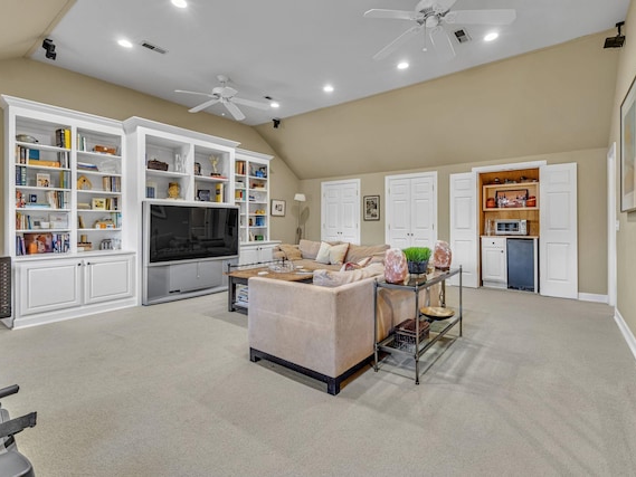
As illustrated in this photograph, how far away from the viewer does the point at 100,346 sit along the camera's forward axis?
3.38 meters

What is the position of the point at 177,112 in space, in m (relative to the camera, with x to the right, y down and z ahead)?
(-2.53, -2.28, 6.08)

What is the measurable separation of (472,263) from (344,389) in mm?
4638

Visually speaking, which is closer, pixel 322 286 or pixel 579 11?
pixel 322 286

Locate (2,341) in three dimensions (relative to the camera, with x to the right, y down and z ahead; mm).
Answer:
(-3272, 1069, 3570)

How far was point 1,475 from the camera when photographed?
2.71ft

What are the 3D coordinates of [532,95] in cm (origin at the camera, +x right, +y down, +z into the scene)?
(312, -208, 470)

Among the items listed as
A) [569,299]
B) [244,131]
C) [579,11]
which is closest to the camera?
[579,11]

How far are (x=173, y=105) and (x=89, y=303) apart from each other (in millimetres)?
3601

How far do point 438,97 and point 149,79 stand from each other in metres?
4.46

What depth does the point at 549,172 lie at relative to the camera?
17.8 ft

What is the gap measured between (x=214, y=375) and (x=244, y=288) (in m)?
2.03

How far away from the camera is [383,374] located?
265 cm

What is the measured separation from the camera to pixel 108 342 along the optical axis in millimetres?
3505

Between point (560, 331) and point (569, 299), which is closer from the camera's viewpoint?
point (560, 331)

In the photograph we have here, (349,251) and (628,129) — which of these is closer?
(628,129)

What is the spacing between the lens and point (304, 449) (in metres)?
1.80

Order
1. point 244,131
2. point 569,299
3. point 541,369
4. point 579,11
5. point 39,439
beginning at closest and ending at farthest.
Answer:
1. point 39,439
2. point 541,369
3. point 579,11
4. point 569,299
5. point 244,131

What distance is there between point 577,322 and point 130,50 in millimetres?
6495

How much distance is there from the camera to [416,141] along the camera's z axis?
622cm

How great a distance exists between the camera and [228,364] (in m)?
2.91

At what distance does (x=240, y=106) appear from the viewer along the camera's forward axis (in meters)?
6.22

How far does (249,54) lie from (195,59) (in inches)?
30.1
